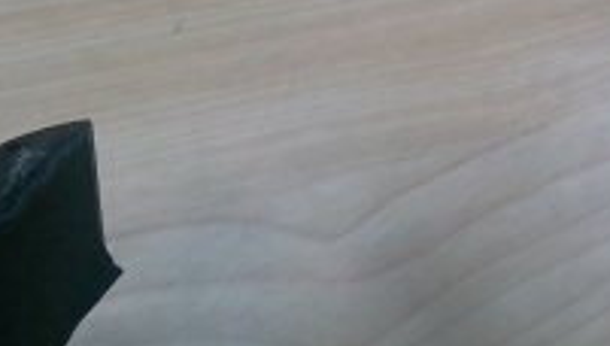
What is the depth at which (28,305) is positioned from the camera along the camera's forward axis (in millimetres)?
78

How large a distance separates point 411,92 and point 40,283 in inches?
4.19

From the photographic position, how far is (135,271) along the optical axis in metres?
0.146

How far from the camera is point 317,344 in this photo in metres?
0.136

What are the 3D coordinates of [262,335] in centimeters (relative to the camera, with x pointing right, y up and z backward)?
(-0.9, -3.3, -13.8)

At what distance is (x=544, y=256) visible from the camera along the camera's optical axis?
140 millimetres

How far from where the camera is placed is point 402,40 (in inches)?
6.72

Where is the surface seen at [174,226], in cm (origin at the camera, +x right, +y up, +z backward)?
(-2.9, -1.2, -15.1)

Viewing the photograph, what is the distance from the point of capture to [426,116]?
0.523 feet

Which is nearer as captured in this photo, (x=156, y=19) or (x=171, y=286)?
(x=171, y=286)

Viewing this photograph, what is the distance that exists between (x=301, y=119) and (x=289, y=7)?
37 mm

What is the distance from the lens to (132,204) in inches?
6.07

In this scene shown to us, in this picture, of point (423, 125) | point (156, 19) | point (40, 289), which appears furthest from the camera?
point (156, 19)

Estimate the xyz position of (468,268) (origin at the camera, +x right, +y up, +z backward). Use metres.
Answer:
(0.035, -0.020, -0.141)

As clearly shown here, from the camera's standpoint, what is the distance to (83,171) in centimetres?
9.0

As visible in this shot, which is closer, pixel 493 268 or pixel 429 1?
pixel 493 268

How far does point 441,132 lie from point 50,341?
10.3cm

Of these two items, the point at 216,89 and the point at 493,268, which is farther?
the point at 216,89

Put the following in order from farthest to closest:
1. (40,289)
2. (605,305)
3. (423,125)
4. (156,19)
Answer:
(156,19) > (423,125) > (605,305) > (40,289)

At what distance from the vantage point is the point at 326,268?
5.64 inches

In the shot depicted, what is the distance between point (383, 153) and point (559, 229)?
4.3 cm

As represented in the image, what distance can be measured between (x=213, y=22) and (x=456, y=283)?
0.094 m
